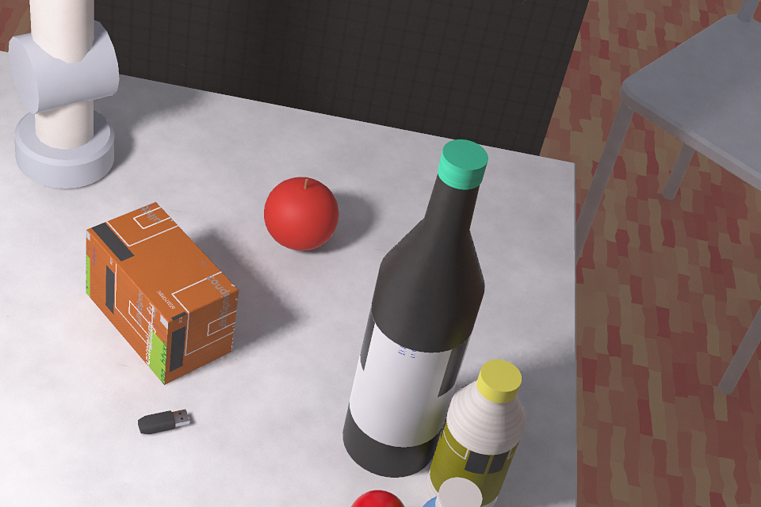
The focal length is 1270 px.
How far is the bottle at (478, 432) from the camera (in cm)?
93.1
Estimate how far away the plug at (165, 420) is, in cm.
99.1
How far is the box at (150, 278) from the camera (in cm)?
103.5
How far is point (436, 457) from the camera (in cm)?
97.0
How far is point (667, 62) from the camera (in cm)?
228.6
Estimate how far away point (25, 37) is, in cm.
109.3
